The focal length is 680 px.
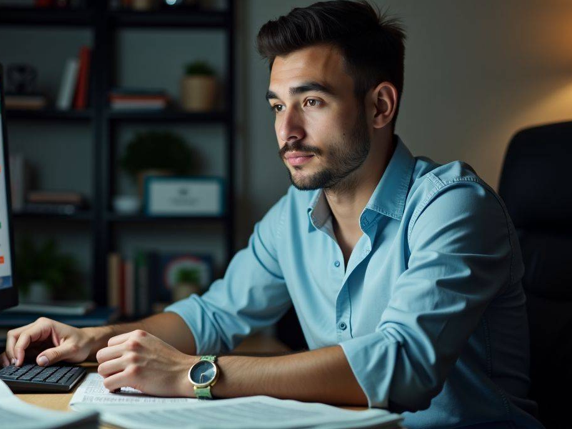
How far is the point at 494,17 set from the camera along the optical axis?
10.5 ft

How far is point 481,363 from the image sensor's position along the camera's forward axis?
3.90ft

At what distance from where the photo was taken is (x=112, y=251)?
297 cm

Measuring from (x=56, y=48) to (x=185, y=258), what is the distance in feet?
3.63

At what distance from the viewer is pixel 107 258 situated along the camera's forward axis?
2.77 m

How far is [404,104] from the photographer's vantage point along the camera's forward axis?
10.4 ft

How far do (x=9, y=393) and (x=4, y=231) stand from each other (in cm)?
46

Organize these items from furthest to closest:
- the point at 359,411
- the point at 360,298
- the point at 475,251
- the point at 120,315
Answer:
the point at 120,315 → the point at 360,298 → the point at 475,251 → the point at 359,411

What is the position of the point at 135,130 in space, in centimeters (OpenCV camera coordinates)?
(-67, -38, 300)

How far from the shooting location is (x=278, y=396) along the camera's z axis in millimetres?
888

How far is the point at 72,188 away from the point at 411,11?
1.74 meters

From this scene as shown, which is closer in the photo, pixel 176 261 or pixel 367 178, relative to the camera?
pixel 367 178

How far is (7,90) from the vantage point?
2.76 metres

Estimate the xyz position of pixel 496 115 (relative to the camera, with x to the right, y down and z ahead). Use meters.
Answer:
(0.97, -0.46, 3.21)

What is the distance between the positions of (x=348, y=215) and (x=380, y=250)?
18 cm

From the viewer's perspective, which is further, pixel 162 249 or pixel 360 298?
pixel 162 249

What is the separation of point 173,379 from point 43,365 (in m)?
0.27

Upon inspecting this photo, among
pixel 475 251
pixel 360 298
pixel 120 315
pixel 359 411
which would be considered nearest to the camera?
pixel 359 411

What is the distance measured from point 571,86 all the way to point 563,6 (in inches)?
14.8

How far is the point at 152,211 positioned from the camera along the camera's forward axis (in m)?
2.75

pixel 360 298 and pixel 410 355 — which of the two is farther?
pixel 360 298

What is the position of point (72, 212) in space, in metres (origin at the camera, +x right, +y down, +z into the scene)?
(-0.88, -0.01, 2.73)

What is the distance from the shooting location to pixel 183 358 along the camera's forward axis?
3.05 ft
